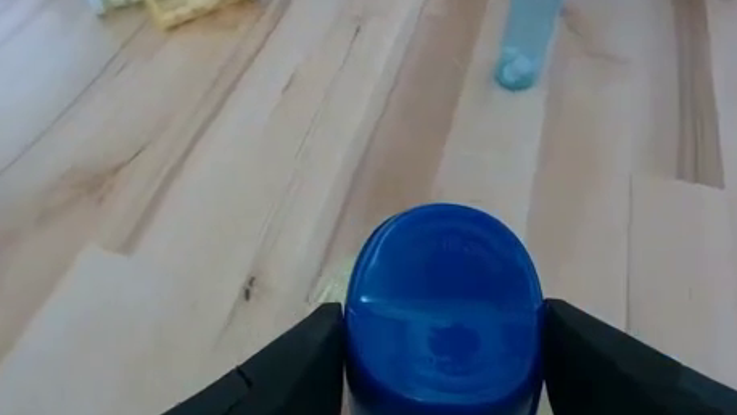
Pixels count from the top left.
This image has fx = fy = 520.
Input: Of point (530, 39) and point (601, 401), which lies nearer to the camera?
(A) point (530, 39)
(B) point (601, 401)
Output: B
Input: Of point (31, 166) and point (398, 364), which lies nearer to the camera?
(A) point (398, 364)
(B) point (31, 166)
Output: A
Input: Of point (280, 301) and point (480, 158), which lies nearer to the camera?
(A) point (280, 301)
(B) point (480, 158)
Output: A
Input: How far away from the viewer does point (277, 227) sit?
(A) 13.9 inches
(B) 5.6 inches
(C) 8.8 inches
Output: C
